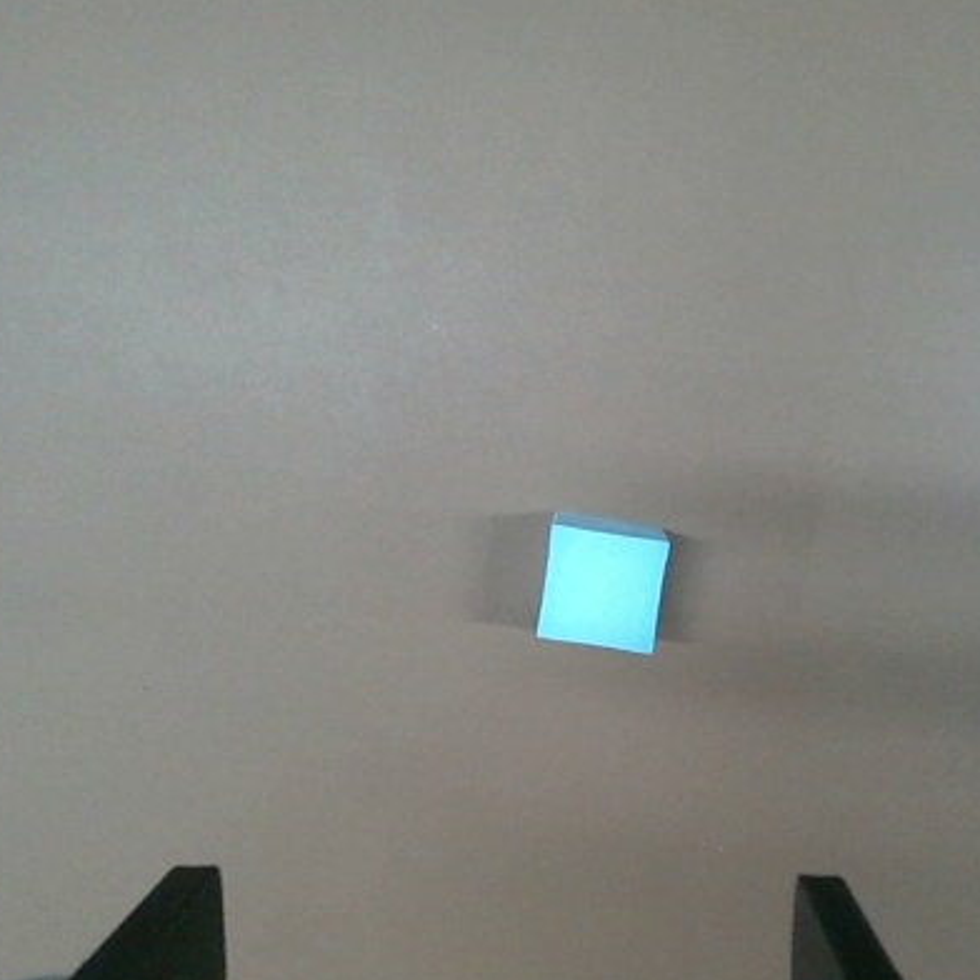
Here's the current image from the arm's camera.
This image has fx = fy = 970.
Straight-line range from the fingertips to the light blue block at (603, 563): 33.9 centimeters.
